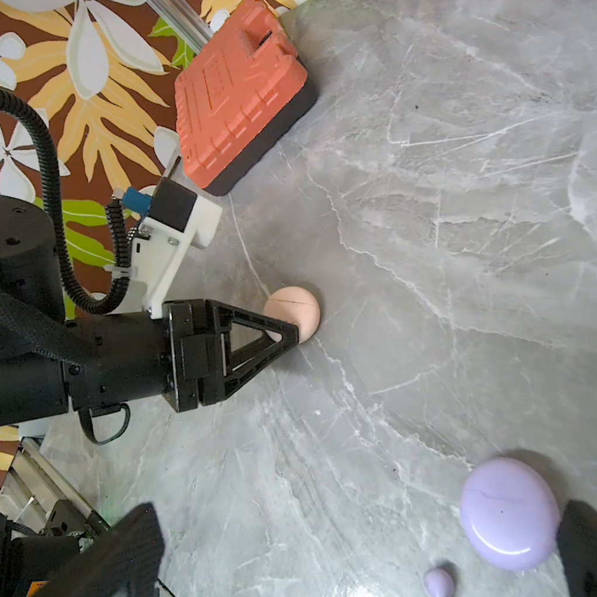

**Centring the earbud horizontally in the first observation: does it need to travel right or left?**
Left.

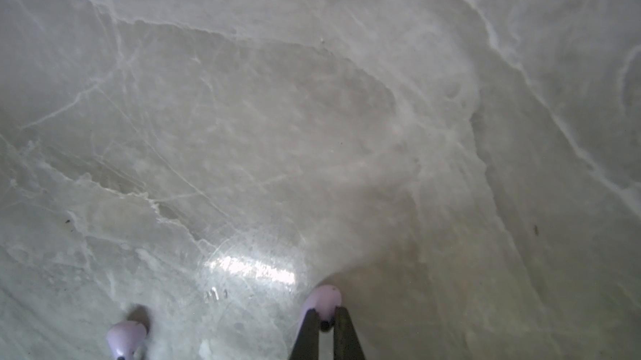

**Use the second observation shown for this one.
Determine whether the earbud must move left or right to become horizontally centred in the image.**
Right.

